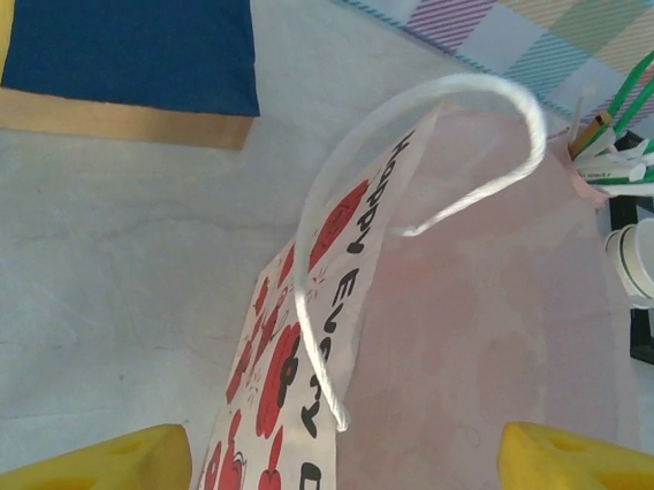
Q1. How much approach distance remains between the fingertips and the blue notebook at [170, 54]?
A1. roughly 39.3 cm

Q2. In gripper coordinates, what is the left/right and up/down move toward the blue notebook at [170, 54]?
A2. left by 15.5 cm, then up by 7.6 cm

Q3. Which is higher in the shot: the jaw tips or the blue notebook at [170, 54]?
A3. the blue notebook at [170, 54]

